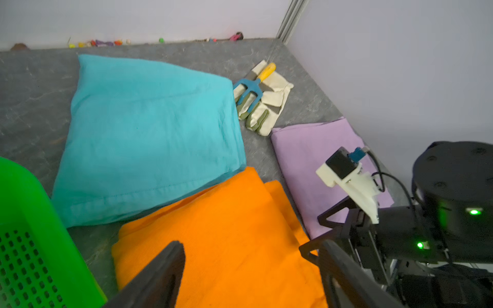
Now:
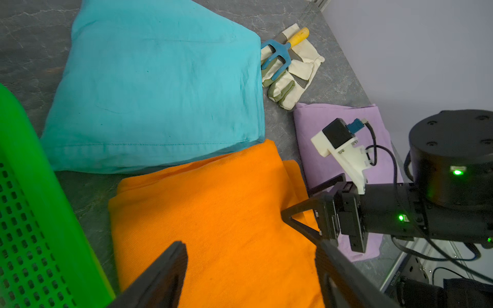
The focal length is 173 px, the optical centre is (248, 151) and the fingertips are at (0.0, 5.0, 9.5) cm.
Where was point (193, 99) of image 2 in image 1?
[178, 144]
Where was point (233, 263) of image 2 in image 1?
[230, 286]
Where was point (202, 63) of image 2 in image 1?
[184, 112]
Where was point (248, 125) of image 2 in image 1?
[229, 157]
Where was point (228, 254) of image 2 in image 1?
[224, 278]
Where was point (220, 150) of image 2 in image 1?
[207, 183]
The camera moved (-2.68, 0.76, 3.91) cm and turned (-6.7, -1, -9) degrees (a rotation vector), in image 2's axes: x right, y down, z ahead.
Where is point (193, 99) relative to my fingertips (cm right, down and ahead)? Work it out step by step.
In image 1: (178, 144)
Lens distortion: small, but non-square pixels can throw off triangulation
Depth ≈ 25.7 cm
Right of the camera ≈ -8.2 cm
Down from the camera ≈ -7.3 cm
From the fingertips = (right, down, depth) - fingertips = (-8.2, -7.3, 25.7) - (0.0, 5.0, 9.5) = (-8.2, -12.3, 16.2) cm
Would closing now pinch that exact spot? no
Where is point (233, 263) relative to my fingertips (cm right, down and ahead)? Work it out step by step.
In image 1: (230, 286)
Lens distortion: small
Corrected for the turn = (230, 286) rotated by (6.7, 1, 9) degrees = (217, 252)
Shift in x = 217 - 233 = -16 px
Pixels from centre = 217 - 248 = -31 px
Depth = (focal length * move right - pixels from centre * move ahead) / shift = (173 * (-2.68) - (-31) * 3.91) / (-16) = (-463.64 - (-121.21)) / (-16) = -342.43 / (-16) = 21.4 cm
Right of the camera ≈ -1.8 cm
Down from the camera ≈ 13.0 cm
From the fingertips = (right, down, depth) - fingertips = (-1.8, 13.0, 21.4) - (0.0, 5.0, 9.5) = (-1.8, 8.0, 11.9) cm
Would closing now pinch that exact spot? no
